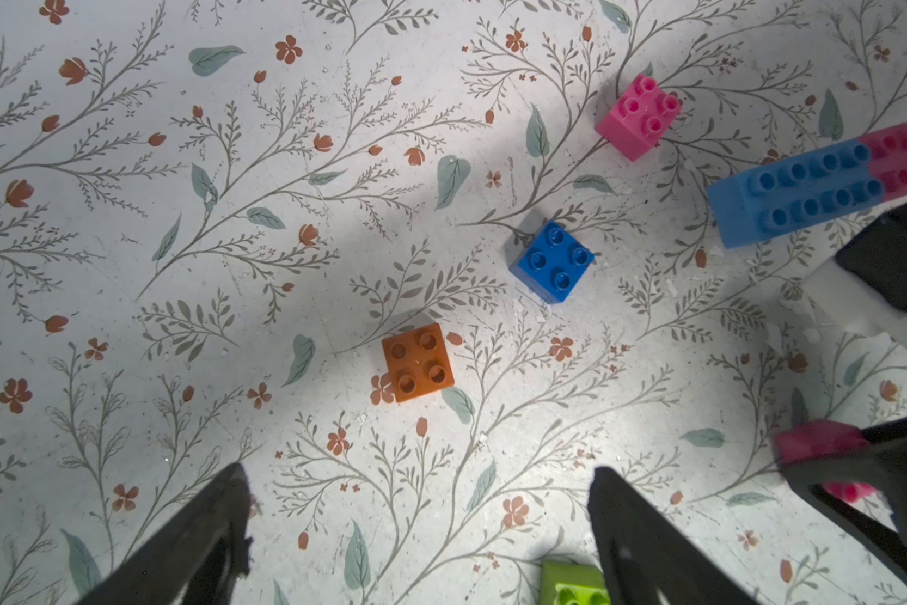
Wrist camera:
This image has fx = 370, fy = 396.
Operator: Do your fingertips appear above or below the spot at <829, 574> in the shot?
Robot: Above.
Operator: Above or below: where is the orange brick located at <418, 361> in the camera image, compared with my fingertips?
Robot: Above.
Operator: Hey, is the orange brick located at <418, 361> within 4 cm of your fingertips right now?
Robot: No.
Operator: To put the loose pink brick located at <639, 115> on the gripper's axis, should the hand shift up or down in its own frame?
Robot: Up.
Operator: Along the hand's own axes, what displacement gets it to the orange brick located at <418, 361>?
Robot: 0.6 cm to the left / 3.4 cm down / 8.9 cm forward.
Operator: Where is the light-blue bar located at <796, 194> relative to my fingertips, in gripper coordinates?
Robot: 16.8 cm to the right / 4.4 cm up / 10.4 cm forward.
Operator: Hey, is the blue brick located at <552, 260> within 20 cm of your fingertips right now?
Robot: Yes.
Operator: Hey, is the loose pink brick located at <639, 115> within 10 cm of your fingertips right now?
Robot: No.
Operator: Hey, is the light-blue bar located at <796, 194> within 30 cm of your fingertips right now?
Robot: Yes.
